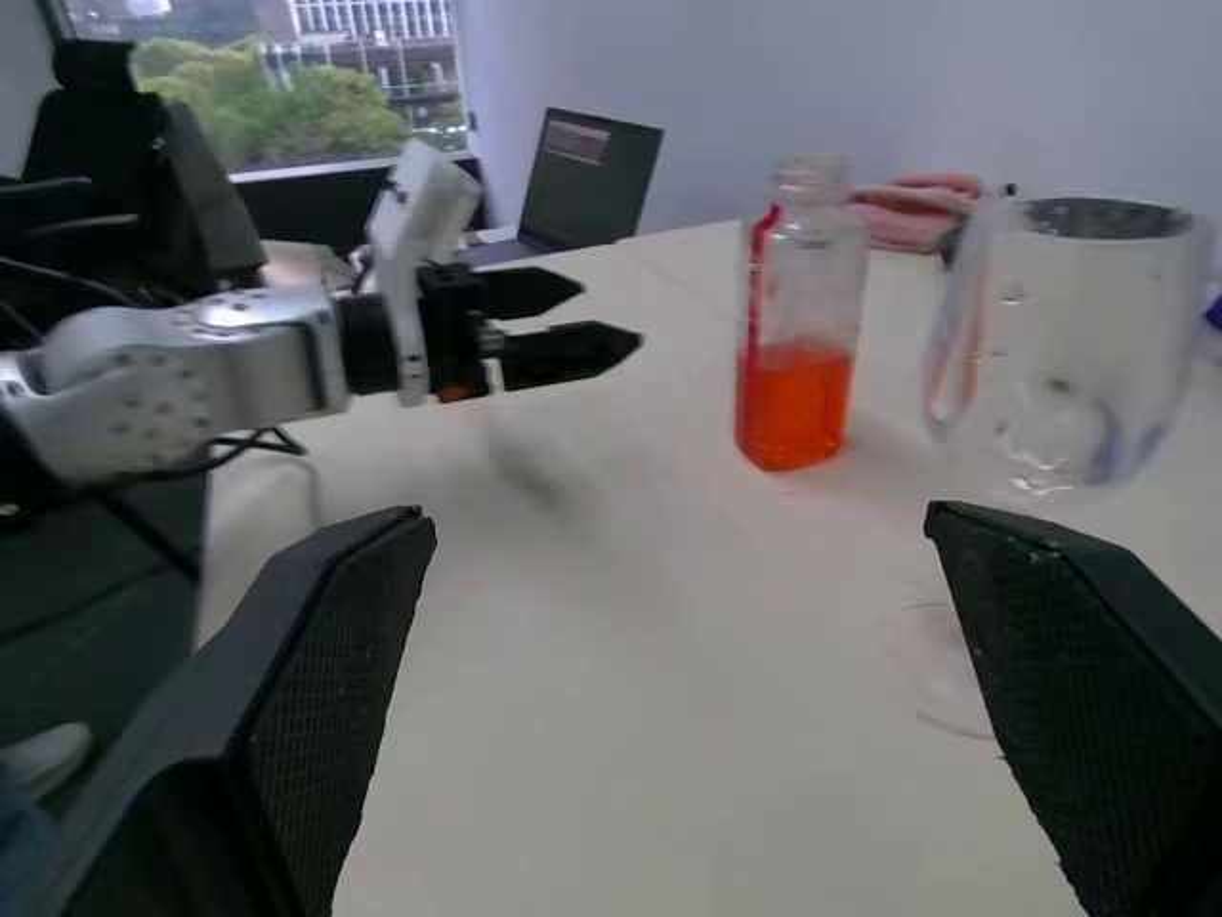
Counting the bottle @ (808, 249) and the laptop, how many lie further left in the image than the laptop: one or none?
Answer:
none
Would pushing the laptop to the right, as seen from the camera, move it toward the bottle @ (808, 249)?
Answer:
yes
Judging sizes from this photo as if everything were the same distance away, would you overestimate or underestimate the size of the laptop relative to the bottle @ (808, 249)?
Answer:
underestimate
